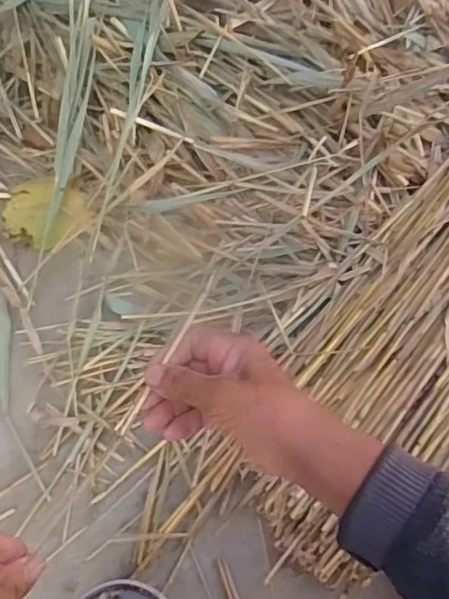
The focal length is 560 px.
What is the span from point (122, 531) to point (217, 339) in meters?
0.515

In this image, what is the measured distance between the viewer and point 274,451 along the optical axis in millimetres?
369

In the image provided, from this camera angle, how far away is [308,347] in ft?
2.826

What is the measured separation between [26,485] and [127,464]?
0.151 metres

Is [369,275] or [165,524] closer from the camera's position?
[165,524]

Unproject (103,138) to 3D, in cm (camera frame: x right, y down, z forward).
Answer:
(-21.3, -28.3, 95.5)

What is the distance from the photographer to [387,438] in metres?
0.794

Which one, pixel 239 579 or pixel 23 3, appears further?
pixel 23 3

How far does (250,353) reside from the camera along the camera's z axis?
39.9 centimetres

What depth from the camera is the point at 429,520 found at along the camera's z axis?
0.340m

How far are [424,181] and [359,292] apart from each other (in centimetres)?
28.5

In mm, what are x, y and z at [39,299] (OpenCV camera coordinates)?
(-308, 0, 917)

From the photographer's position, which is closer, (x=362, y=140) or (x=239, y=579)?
(x=239, y=579)

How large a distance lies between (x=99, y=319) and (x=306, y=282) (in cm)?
34.4

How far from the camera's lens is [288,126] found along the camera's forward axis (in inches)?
36.81

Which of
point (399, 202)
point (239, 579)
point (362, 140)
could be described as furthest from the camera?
point (399, 202)

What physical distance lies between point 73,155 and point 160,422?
0.641 m

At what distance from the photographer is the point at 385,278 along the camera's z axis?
909mm

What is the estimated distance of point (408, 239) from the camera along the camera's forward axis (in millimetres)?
958

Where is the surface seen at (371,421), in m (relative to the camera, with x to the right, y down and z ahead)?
(0.207, 0.169, 0.801)

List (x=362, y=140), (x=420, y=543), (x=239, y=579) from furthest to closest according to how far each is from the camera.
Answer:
(x=362, y=140)
(x=239, y=579)
(x=420, y=543)

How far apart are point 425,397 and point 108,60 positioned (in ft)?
2.376

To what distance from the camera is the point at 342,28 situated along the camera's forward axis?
0.984 meters
